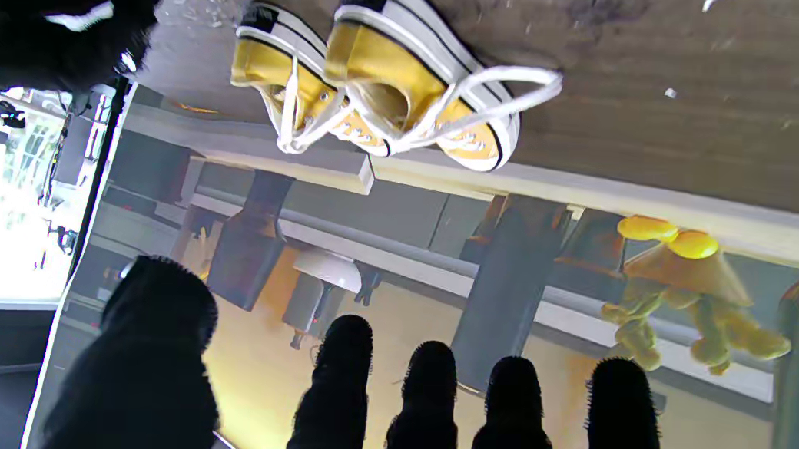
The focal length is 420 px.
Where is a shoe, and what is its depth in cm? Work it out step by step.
Position in the image: (431, 98)
Opposite edges: (389, 144), (454, 34)
Apparent size = √((454 - 389)² + (144 - 34)²) = 128 px
Real size ≈ 8.7 cm
Distance = focal length · real size / apparent size = 420 · 8.7 / 128 = 28.5 cm
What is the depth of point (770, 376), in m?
0.372
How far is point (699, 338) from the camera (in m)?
0.402
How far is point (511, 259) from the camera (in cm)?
50.8
